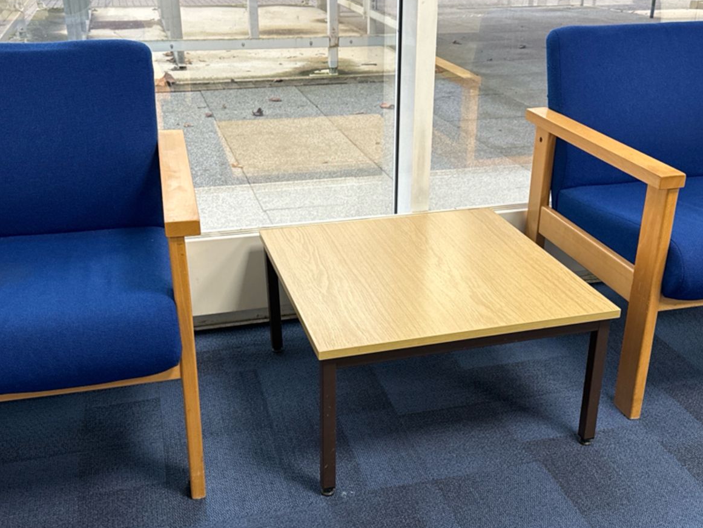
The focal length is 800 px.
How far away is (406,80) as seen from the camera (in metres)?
2.26

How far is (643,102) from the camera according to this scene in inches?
84.9

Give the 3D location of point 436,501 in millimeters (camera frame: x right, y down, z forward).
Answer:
(175, 486, 1630)

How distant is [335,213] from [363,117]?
300mm

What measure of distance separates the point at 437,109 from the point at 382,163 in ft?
0.79

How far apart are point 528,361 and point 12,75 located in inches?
56.8

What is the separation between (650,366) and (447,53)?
3.43 feet

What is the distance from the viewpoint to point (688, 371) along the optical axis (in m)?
2.09

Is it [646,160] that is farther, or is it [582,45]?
[582,45]

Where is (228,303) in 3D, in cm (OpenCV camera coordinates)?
(-34, 11, 226)

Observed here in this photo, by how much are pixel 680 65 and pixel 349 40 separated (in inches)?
36.7

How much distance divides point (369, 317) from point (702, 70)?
4.27ft

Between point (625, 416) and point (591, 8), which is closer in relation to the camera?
point (625, 416)

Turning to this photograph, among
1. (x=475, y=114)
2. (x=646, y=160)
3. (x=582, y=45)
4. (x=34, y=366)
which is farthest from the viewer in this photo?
(x=475, y=114)

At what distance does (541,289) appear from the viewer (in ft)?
5.74

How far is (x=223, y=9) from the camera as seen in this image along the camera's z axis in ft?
7.10

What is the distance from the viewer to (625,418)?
74.9 inches

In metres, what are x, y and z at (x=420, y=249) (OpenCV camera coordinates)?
(0.17, -0.04, 1.95)

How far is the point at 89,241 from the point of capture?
177 cm

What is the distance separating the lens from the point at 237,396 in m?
2.00

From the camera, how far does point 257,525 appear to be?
157 centimetres

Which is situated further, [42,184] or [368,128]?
[368,128]

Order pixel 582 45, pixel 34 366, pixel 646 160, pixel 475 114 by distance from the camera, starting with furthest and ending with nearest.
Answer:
pixel 475 114 → pixel 582 45 → pixel 646 160 → pixel 34 366
